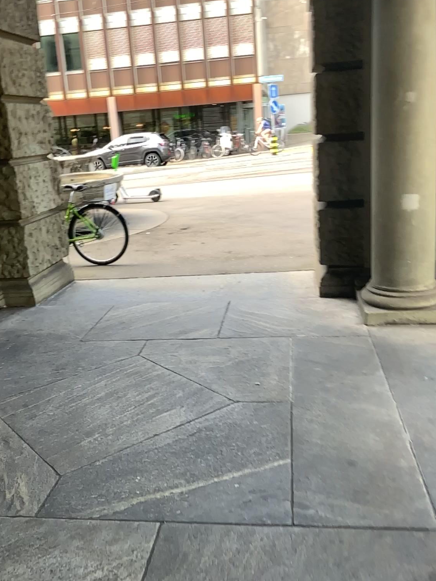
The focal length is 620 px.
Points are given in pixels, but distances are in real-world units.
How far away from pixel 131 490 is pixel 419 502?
110cm

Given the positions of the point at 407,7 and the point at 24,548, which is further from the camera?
the point at 407,7

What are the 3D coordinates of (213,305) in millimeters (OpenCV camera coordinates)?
(-38, 118, 4922)

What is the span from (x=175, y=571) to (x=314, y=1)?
395 centimetres

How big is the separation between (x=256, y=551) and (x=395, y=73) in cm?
306

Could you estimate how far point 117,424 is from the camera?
307 cm

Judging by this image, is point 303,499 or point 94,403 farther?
point 94,403

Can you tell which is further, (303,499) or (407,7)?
(407,7)

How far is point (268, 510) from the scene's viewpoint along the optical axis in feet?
7.67

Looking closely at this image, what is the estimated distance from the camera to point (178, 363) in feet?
12.4

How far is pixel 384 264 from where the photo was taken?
4.31m

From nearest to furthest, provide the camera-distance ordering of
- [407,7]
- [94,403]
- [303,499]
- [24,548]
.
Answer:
[24,548] < [303,499] < [94,403] < [407,7]

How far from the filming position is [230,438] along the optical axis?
286 centimetres

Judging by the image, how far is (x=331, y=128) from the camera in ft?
15.4

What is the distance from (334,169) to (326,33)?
39.3 inches

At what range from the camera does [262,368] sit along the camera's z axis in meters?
3.62

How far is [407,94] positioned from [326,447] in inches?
94.5

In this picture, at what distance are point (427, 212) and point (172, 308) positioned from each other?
2.02 m

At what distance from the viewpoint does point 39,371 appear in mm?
3790

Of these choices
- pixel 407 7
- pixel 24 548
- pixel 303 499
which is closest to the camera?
pixel 24 548

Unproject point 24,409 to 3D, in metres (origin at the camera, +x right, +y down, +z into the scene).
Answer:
(-1.03, 0.64, 3.29)

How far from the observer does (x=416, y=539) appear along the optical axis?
2136mm

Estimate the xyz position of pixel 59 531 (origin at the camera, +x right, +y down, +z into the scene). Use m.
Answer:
(-0.58, 0.89, 2.29)
